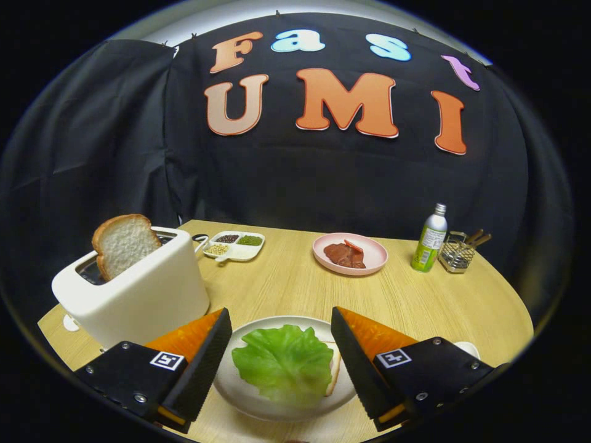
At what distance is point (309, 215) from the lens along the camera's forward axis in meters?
0.781

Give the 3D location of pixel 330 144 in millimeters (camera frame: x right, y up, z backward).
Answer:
(126, 314, -662)

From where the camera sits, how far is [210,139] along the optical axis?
76.2cm

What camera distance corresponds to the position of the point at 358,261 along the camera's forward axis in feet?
1.583

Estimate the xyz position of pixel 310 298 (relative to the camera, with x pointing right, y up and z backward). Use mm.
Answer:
(31, -170, -365)

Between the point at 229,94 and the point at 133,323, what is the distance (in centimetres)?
91.6

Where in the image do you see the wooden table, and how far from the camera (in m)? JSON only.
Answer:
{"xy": [424, 301], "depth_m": 0.332}

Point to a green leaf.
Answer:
[285, 363]

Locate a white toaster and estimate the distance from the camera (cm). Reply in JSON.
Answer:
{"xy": [138, 292], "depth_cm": 14.5}

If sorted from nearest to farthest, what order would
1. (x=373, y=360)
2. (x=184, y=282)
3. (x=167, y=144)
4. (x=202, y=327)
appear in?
(x=373, y=360), (x=202, y=327), (x=184, y=282), (x=167, y=144)

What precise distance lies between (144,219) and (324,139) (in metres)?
0.637

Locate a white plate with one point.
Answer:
(252, 397)

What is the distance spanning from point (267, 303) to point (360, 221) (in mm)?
525

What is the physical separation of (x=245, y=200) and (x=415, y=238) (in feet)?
2.371

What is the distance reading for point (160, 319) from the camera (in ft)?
0.564

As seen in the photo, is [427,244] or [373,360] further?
[427,244]

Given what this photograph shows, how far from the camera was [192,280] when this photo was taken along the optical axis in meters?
0.249

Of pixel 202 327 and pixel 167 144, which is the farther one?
pixel 167 144

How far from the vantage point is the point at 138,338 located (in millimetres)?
129

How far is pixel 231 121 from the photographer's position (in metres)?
0.706

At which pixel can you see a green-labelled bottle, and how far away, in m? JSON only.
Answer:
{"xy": [430, 240], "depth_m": 0.414}

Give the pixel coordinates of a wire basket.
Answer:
(458, 252)

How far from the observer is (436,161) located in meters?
0.577
